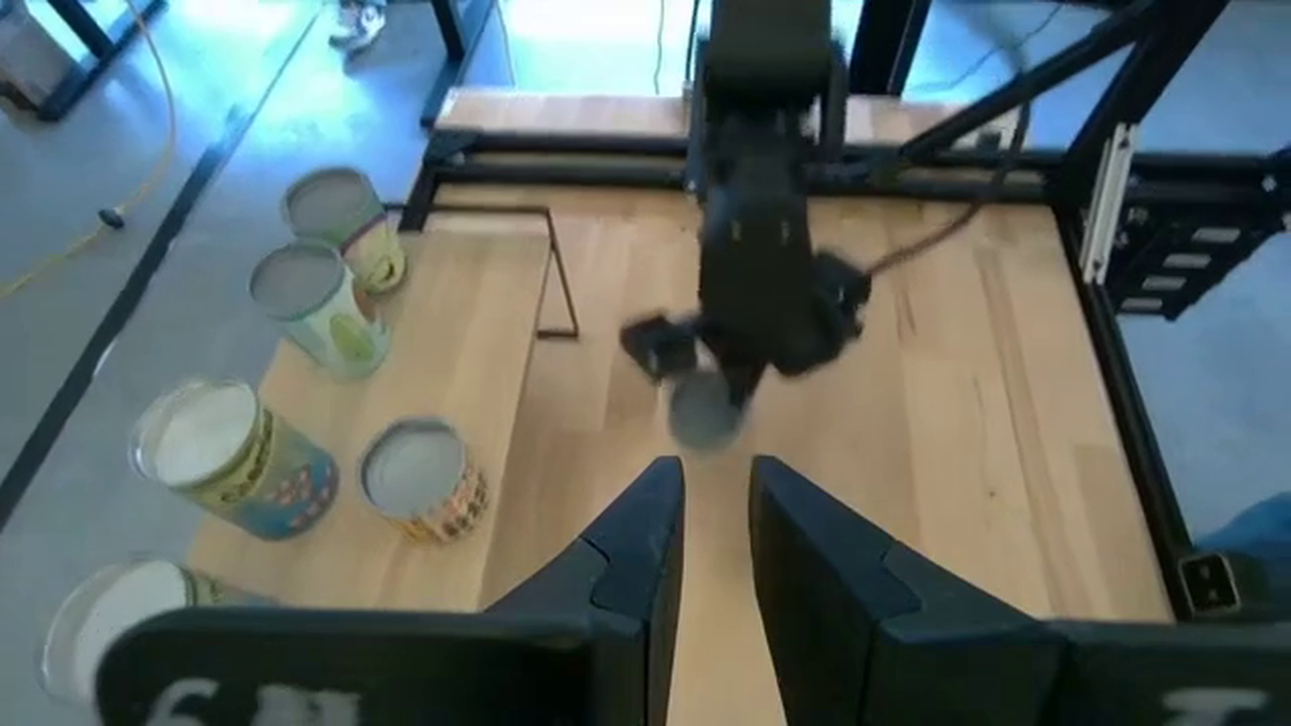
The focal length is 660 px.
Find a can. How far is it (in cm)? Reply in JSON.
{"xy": [216, 450], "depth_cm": 35.2}
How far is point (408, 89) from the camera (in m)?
2.29
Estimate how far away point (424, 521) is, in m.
0.38
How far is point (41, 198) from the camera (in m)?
2.10
